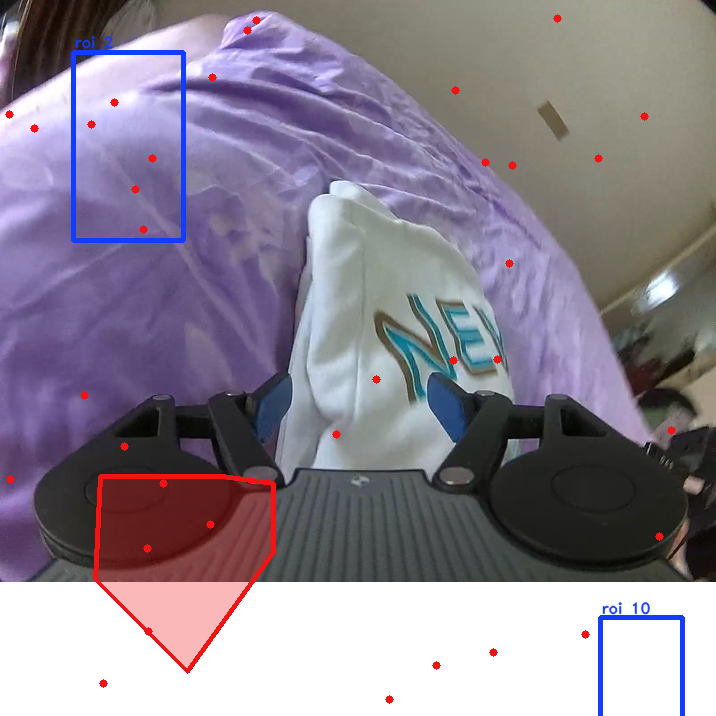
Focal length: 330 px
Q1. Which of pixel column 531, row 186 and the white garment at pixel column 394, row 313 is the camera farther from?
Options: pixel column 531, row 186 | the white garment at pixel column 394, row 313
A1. pixel column 531, row 186

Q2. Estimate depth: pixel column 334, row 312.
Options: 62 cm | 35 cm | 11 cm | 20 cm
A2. 20 cm

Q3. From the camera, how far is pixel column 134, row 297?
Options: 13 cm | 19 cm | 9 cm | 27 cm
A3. 13 cm

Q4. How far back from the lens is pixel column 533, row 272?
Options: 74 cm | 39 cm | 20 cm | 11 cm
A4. 74 cm

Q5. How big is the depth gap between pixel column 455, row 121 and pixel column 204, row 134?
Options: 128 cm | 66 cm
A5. 128 cm

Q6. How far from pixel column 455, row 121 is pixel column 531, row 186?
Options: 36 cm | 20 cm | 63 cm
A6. 63 cm

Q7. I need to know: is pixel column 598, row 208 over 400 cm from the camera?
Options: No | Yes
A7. No

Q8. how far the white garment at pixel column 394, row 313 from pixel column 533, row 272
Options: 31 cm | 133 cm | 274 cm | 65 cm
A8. 65 cm

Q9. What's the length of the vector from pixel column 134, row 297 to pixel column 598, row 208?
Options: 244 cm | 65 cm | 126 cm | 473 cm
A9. 244 cm

